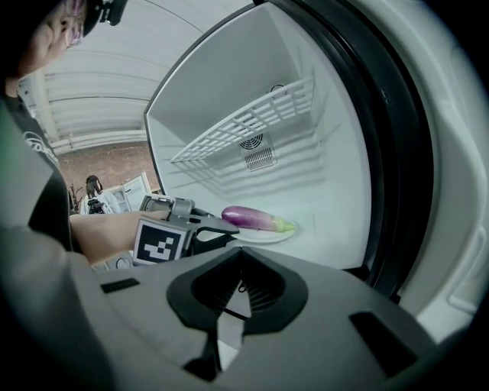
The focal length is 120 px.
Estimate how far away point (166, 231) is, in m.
0.11
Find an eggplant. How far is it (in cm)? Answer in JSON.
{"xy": [251, 217], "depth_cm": 24.6}
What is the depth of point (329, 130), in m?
0.14
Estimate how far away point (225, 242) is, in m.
0.23
